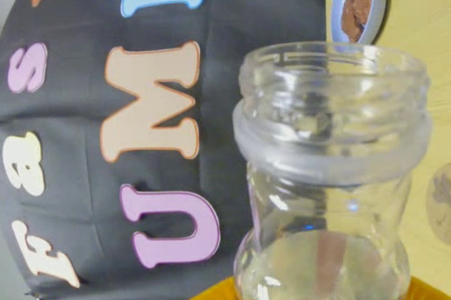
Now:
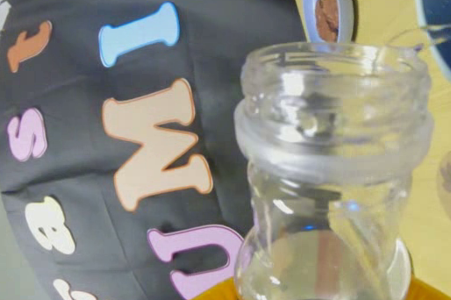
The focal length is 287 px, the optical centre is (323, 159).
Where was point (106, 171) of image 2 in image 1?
[95, 117]
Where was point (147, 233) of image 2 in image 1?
[120, 188]
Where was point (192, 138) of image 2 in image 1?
[189, 101]
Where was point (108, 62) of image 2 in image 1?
[126, 13]
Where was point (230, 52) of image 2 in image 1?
[247, 26]
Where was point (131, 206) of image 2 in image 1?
[110, 157]
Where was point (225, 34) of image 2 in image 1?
[248, 8]
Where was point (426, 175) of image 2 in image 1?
[419, 181]
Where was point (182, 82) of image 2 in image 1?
[193, 44]
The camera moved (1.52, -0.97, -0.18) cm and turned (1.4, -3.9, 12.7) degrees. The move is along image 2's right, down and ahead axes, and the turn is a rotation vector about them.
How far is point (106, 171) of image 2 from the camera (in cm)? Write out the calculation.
Match in image 1: (95, 117)
Lens distortion: too large to triangulate
Estimated depth ≈ 60.5 cm
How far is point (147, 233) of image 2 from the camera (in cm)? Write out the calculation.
Match in image 1: (120, 188)
Lens distortion: too large to triangulate
Estimated depth ≈ 63.5 cm
